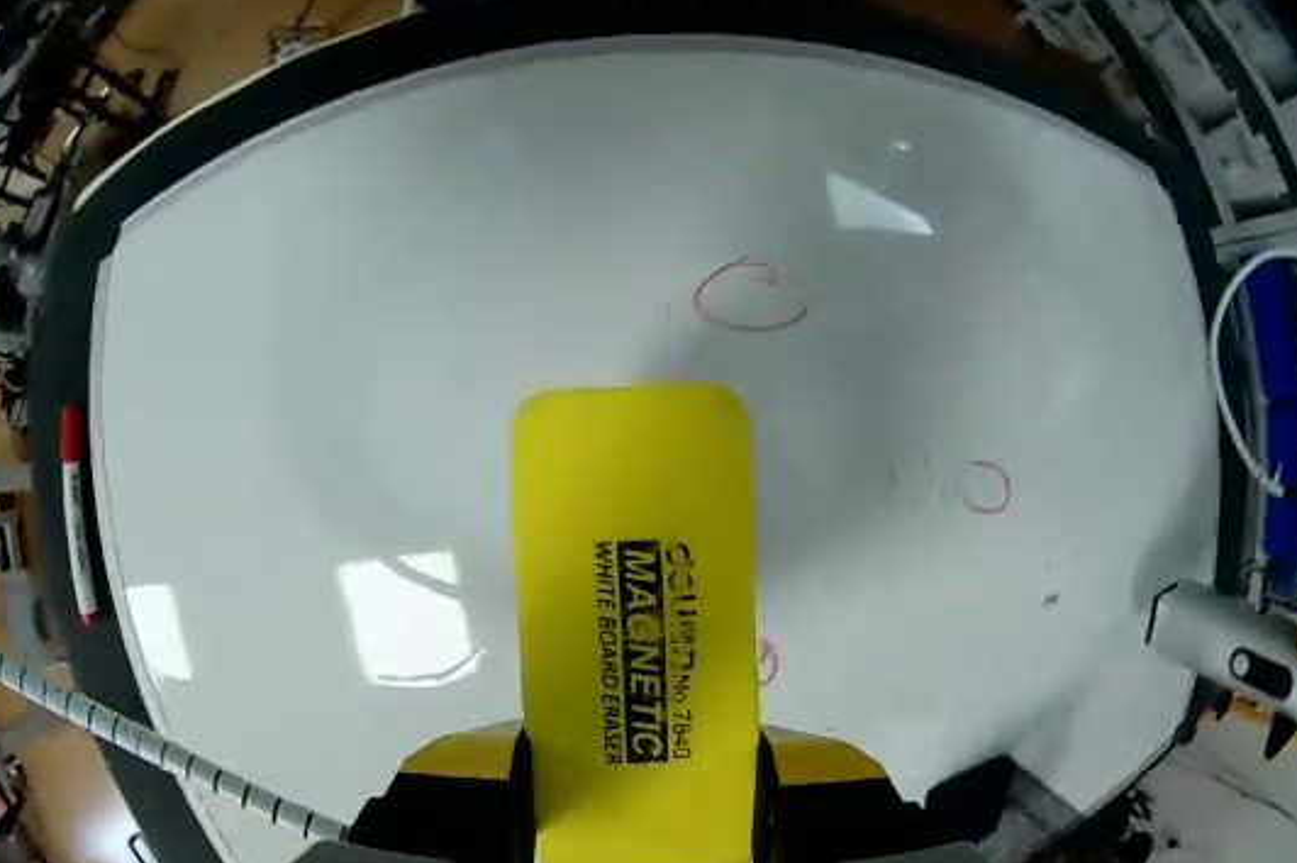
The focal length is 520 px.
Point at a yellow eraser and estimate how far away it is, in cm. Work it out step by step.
Location: (635, 508)
Edges: (521, 637), (755, 630)
Size in pixels = √((755 - 521)² + (637 - 630)²) = 234 px
Physical size ≈ 4.1 cm
Depth = focal length · physical size / size in pixels = 520 · 4.1 / 234 = 9.1 cm
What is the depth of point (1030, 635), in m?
0.235
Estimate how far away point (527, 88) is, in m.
0.181
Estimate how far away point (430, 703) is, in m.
0.207
